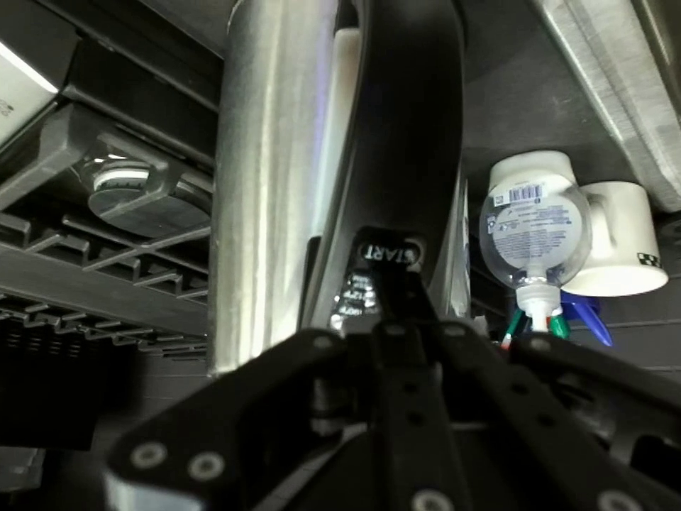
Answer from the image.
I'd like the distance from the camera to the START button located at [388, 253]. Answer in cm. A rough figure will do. 17 cm, roughly.
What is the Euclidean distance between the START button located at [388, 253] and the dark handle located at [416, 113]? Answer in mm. About 46 mm apart.
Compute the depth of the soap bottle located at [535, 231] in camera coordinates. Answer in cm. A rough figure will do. That's 44 cm.
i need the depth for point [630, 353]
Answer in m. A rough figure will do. Roughly 0.58 m.
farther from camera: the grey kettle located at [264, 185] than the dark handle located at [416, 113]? Yes
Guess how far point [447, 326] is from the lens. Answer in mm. It's about 131 mm away.
